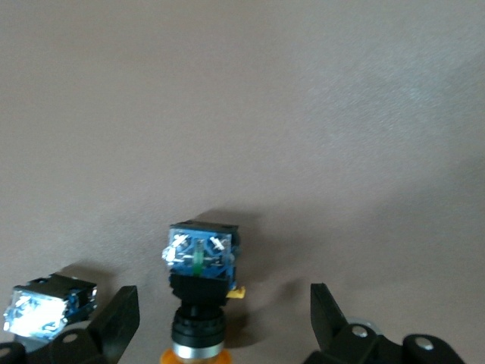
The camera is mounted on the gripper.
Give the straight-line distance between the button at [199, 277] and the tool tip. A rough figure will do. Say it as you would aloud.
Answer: Two centimetres
